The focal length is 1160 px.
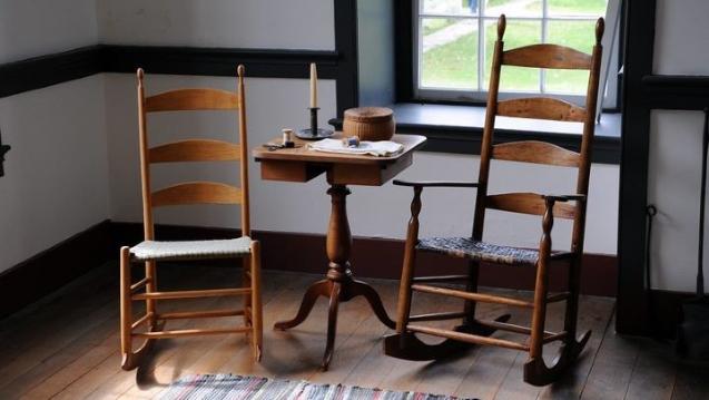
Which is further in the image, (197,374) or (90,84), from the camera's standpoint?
(90,84)

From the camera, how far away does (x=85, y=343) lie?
449cm

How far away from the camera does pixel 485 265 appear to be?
16.5ft

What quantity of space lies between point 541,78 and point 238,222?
1.53 metres

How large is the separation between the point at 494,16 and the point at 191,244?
6.02ft

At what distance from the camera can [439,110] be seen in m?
5.27

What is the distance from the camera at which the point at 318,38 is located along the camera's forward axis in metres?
5.07

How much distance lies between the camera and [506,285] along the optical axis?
5.04 m

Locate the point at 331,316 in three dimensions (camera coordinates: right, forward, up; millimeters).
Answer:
(-87, 4324, -436)

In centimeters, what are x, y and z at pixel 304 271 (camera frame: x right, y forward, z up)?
(-23, 530, -33)

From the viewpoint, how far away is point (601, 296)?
491cm

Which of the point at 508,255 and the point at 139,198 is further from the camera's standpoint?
the point at 139,198

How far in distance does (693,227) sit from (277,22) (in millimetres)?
1981

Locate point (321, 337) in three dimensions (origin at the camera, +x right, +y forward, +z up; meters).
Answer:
(-0.13, 4.53, -0.53)

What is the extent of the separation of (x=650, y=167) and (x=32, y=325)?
8.26 feet

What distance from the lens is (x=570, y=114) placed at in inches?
165

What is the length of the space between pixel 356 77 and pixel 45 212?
1.47 m

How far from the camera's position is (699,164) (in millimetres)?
4340

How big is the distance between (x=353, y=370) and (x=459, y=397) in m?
0.44

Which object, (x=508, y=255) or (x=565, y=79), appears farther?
(x=565, y=79)

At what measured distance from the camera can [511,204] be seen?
4.37 m
